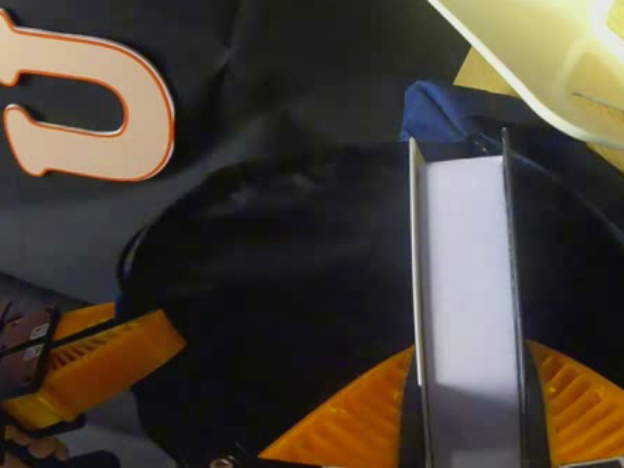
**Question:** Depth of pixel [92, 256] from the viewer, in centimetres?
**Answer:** The camera is 71.2 centimetres from pixel [92, 256].

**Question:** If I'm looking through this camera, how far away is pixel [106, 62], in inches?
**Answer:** The depth is 19.4 inches.

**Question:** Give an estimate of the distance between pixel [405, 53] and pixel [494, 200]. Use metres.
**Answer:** Best guess: 0.451 metres.

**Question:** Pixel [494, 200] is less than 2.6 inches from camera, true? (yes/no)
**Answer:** No

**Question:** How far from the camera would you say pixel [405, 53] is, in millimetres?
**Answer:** Maybe 512 millimetres.

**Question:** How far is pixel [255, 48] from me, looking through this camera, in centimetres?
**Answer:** It's roughly 49.7 centimetres from the lens.

